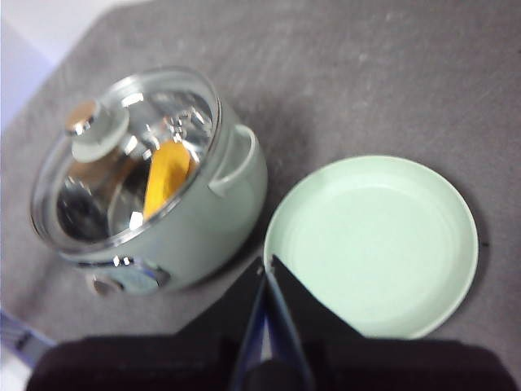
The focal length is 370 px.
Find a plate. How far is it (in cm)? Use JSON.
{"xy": [375, 232], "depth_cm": 37.6}
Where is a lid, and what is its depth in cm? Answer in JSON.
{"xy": [133, 146], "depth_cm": 48.1}
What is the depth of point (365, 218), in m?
0.39
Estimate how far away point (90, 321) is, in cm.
47.6
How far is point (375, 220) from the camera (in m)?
0.38
